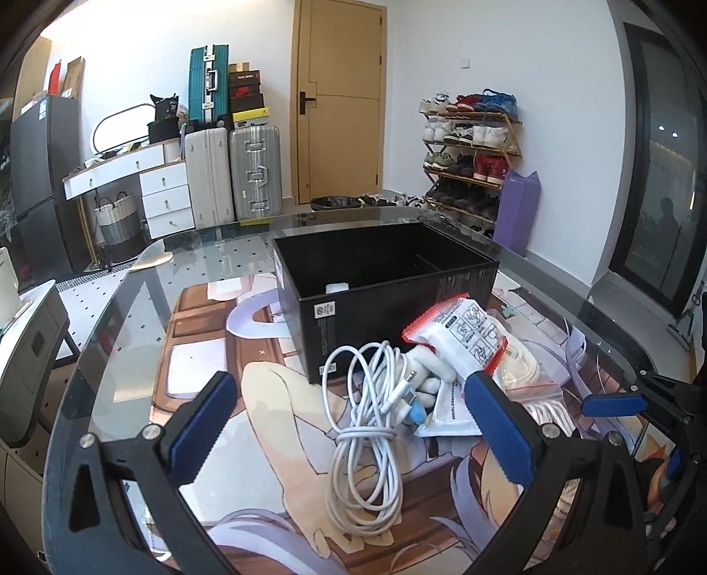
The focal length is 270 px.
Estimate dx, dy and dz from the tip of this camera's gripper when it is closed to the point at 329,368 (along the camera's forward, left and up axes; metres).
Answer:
(0.062, 0.016, -0.019)

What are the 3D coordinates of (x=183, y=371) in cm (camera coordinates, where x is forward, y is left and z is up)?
(19.3, 14.4, -6.6)

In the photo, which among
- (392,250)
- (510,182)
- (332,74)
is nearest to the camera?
(392,250)

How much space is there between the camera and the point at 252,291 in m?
0.30

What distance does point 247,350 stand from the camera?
0.731ft

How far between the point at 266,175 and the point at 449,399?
1851 mm

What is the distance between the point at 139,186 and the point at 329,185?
1.71 metres

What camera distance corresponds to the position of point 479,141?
4.117 feet

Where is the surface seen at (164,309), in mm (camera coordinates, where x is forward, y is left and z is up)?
(270, 225, -18)

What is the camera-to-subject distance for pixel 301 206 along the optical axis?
2353 mm

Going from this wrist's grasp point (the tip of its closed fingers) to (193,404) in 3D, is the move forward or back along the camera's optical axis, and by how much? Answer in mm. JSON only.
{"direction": "back", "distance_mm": 52}

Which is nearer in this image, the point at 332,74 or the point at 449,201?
the point at 449,201

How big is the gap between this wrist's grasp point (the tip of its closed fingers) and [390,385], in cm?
3.7

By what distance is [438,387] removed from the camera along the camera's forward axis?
0.560 feet

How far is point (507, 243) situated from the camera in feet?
4.37

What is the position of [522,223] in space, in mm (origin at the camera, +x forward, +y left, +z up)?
(1283, -961, 404)

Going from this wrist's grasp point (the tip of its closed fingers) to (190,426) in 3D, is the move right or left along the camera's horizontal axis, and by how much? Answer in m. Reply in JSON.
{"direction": "left", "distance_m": 0.052}

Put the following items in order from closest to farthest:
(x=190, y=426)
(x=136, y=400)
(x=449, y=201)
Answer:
1. (x=190, y=426)
2. (x=136, y=400)
3. (x=449, y=201)

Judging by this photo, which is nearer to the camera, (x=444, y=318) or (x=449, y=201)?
(x=444, y=318)

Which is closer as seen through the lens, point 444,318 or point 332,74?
point 444,318

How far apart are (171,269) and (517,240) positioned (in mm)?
1604

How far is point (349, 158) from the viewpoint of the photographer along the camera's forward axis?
2383mm

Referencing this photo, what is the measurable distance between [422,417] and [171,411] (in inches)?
7.06

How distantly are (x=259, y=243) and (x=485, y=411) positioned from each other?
439 mm

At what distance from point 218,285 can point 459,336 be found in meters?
0.28

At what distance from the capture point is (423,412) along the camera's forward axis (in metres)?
0.15

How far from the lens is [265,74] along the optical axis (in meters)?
1.61
